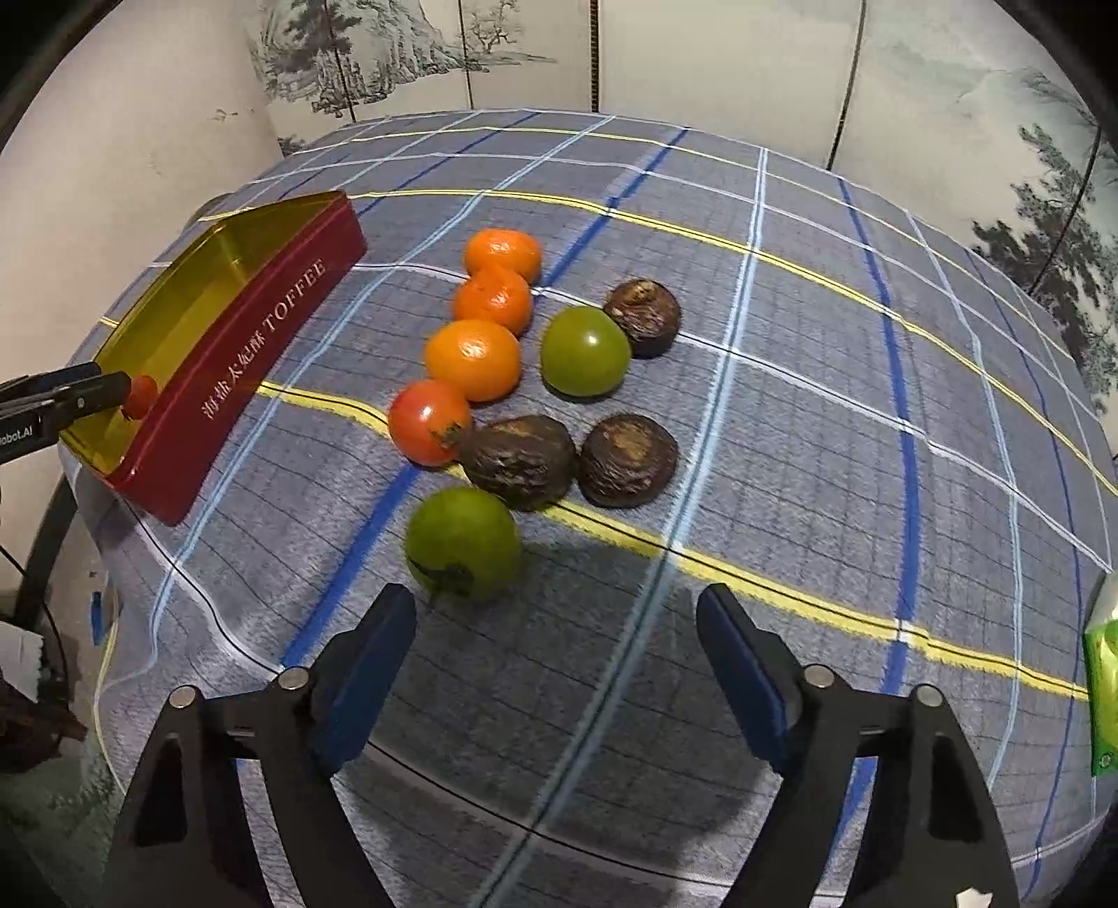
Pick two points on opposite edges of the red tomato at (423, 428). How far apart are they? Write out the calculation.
Physical size ≈ 3.2 cm
Edge pixels: (410, 461), (443, 382)
Size in pixels = sqrt((443 - 410)^2 + (461 - 382)^2) = 86 px
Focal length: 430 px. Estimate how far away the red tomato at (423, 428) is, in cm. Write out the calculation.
Depth = focal length * physical size / size in pixels = 430 * 3.2 / 86 = 16.0 cm
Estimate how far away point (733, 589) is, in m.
0.137
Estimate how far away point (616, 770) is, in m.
0.110
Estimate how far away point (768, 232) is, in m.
0.255
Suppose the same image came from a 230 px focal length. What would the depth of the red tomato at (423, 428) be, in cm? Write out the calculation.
Depth = focal length * physical size / size in pixels = 230 * 3.2 / 86 = 8.6 cm
